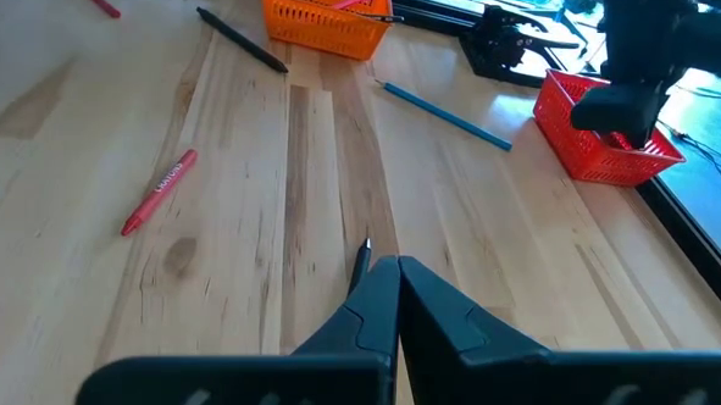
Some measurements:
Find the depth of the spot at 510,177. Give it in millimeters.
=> 403mm
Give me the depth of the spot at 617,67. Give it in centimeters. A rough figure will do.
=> 39cm
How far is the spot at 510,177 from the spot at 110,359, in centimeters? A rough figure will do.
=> 36cm
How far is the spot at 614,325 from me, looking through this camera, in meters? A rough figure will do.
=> 0.31m
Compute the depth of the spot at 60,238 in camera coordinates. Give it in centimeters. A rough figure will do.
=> 24cm
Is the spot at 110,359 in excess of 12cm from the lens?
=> Yep
